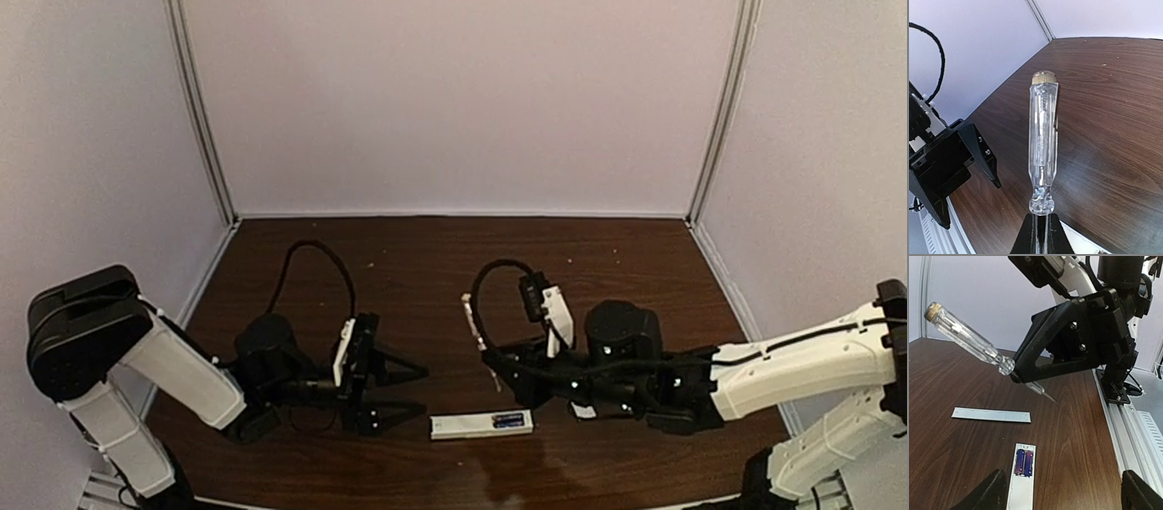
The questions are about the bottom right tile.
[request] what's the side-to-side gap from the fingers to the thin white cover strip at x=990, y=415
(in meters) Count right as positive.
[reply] -0.138
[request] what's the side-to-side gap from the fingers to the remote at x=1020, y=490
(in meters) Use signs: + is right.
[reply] -0.052
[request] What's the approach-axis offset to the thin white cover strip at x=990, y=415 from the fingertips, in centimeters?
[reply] 22.5
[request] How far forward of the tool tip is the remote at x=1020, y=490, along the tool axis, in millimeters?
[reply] 70
